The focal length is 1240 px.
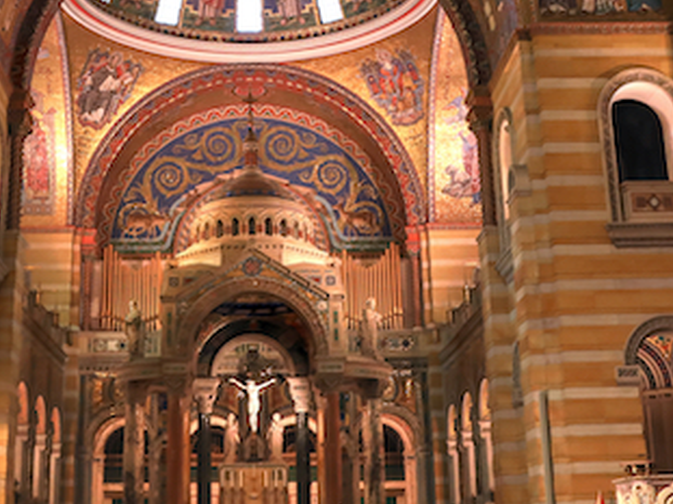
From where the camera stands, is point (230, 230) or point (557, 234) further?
point (230, 230)

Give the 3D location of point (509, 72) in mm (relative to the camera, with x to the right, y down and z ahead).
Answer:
(2855, -2981, 20573)

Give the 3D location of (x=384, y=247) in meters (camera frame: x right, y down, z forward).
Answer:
(1.33, -0.15, 35.65)

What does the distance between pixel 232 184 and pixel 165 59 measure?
392cm

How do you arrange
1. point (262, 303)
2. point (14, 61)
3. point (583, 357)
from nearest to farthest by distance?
point (583, 357) → point (14, 61) → point (262, 303)

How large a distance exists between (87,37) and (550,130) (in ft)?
53.7

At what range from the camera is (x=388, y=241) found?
35.7 meters

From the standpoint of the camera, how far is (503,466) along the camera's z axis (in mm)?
20762

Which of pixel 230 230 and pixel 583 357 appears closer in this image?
pixel 583 357

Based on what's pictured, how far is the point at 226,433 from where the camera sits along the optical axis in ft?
113

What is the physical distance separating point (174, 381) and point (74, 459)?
636cm

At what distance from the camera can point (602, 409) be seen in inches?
724

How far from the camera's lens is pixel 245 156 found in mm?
34503

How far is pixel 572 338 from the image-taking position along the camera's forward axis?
60.8ft

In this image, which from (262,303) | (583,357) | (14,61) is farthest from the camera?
(262,303)

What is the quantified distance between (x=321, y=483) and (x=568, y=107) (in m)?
13.7

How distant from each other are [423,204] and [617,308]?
1579cm

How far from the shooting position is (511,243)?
2080cm

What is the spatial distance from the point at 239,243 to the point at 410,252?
484cm

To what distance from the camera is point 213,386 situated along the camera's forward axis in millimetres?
32977

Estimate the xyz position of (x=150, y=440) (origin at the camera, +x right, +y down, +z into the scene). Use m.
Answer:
(-4.23, 4.23, 28.44)

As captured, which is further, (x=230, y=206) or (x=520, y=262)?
(x=230, y=206)

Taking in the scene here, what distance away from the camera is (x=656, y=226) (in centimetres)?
1874
